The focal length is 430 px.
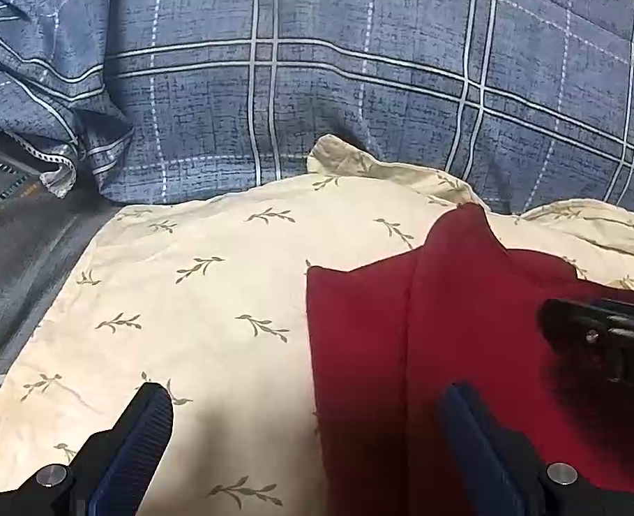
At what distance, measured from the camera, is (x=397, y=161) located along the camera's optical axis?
0.975 feet

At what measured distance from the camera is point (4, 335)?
19.1 centimetres

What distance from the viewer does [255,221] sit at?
245 millimetres

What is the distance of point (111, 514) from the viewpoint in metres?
0.068

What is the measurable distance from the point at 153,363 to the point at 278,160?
0.599ft

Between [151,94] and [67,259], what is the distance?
0.420 feet

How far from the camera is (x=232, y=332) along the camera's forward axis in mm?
191

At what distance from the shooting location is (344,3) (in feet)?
0.836

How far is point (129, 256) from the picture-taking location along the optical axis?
238 millimetres

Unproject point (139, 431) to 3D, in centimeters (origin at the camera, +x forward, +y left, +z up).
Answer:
(8.9, 4.1, -4.0)

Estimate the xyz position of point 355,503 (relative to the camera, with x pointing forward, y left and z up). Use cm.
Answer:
(12.7, -1.3, -8.2)

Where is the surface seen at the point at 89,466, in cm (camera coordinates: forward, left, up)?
(7.3, 4.7, -4.3)

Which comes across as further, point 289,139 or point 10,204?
point 289,139

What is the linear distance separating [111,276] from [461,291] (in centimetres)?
18.5

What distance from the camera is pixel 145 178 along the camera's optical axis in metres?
0.310

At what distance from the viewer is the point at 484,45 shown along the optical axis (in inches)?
10.34

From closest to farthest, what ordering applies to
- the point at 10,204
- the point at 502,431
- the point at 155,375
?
the point at 502,431
the point at 155,375
the point at 10,204

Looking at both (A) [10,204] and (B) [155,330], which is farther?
(A) [10,204]

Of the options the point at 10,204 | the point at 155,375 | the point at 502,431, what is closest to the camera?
the point at 502,431

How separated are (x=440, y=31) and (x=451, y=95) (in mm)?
46

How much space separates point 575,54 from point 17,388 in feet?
1.378

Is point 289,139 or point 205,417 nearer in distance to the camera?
point 205,417

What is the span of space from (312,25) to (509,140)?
0.526 ft
